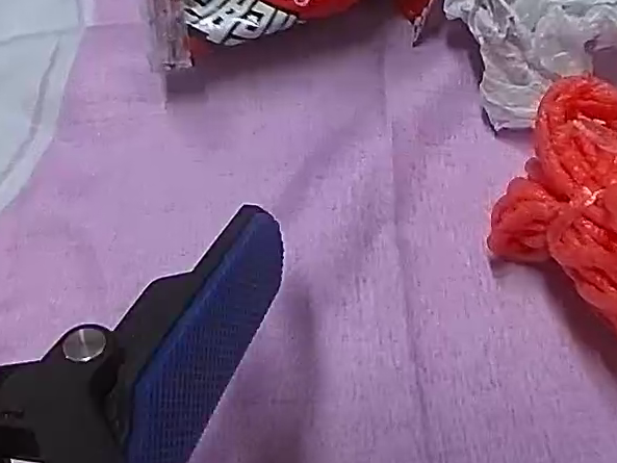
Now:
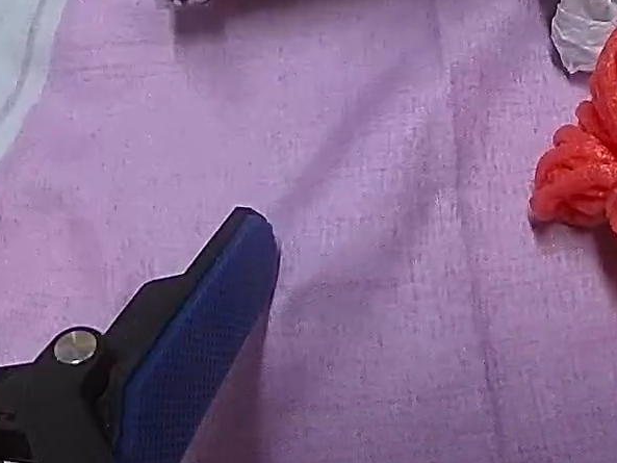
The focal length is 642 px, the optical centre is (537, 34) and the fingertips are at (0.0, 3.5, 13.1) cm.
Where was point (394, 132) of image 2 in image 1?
[345, 177]
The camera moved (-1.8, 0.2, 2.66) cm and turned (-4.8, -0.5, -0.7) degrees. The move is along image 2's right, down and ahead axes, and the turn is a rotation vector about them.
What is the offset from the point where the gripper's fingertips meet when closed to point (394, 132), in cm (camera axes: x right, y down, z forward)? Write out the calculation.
In image 1: (345, 177)
Lens distortion: too large to triangulate
Depth by eye: about 14.0 cm
Right of the camera = (x - centre x) * depth / focal length = (394 - 537) * 14.0 / 642 = -3.1 cm
Down from the camera = (y - centre y) * depth / focal length = (132 - 34) * 14.0 / 642 = 2.1 cm
From the fingertips = (right, down, depth) - fingertips = (-3.1, 2.1, 14.0) - (0.0, 3.5, 13.1) = (-3.1, -1.4, 0.9) cm
Is that point where the fingertips would close? maybe
